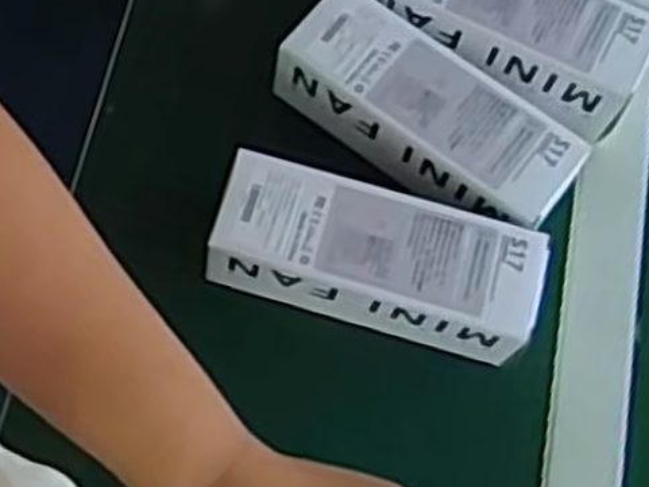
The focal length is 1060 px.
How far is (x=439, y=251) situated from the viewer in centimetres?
57.9

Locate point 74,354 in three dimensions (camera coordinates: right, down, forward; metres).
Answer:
(-0.087, 0.039, 0.368)

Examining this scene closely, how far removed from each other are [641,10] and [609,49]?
0.105ft

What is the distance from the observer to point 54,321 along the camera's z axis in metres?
0.37

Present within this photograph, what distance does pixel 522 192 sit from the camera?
599 millimetres

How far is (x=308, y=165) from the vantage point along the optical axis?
0.59m

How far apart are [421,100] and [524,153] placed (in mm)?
63

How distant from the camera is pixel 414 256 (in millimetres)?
578

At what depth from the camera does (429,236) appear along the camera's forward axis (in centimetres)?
58.2

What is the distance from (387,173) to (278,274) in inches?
4.12

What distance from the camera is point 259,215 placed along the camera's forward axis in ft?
1.90

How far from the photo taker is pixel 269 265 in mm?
572

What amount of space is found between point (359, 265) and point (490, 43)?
164 mm

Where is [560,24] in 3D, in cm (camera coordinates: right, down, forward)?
(13.5, -12.7, 63.8)

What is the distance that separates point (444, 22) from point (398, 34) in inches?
1.29

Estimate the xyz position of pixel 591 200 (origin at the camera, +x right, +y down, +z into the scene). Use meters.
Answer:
(0.159, -0.027, 0.671)

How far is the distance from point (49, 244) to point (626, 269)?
0.40 metres

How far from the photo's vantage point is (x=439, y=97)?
613mm

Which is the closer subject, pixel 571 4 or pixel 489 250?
pixel 489 250
